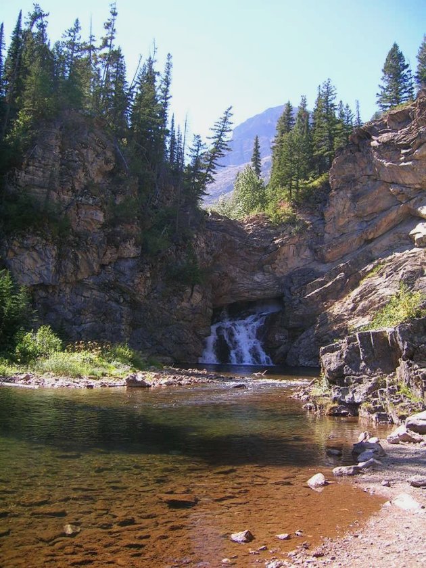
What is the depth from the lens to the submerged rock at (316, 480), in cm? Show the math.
Opposite edges: (308, 486), (324, 476)
Actual size across the line of sight: about 35.5 cm
Size in the image = sqrt((324 - 308)^2 + (486 - 476)^2) = 19 px
Focal length: about 450 px
Depth = focal length * actual size / size in the image = 450 * 35.5 / 19 = 840.8 cm
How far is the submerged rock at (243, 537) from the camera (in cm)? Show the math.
Opposite edges: (230, 540), (252, 534)
Actual size across the line of sight: about 29.1 cm
Size in the image = sqrt((252 - 230)^2 + (540 - 534)^2) = 23 px
Depth = focal length * actual size / size in the image = 450 * 29.1 / 23 = 569.3 cm
